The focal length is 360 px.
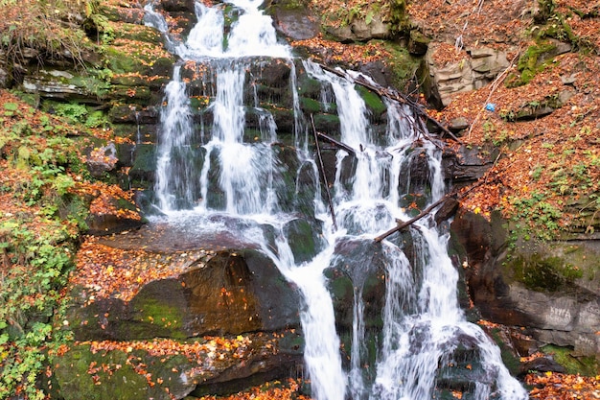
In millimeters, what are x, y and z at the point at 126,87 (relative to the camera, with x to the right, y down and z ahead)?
(-4078, -2644, 8484)

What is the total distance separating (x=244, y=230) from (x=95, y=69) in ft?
17.8

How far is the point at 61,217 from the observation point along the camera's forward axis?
237 inches

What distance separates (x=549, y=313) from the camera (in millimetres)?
6055

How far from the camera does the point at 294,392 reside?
17.9 ft

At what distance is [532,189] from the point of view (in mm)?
6746

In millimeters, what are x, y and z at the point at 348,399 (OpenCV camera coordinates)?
(763, 3142, 5672)

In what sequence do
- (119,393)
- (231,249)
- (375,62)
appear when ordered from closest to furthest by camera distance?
(119,393) → (231,249) → (375,62)

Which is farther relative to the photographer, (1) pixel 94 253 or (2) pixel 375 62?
(2) pixel 375 62

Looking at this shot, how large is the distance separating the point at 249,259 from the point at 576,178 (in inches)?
230

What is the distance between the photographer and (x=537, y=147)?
292 inches

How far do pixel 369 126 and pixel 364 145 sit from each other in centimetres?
60

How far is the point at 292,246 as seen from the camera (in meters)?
6.87

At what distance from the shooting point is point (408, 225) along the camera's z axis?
293 inches

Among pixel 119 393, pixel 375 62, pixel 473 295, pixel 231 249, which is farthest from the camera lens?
pixel 375 62

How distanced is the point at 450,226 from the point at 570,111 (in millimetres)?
3444

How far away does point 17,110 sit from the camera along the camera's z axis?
7.04 meters

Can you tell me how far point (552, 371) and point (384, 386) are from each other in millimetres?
2719

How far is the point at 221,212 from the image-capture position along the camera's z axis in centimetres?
776

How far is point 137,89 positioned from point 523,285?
9.08 meters

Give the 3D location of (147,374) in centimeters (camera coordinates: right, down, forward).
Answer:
(-202, 231, 476)

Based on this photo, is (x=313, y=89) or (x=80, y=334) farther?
(x=313, y=89)

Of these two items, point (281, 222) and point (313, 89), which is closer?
point (281, 222)
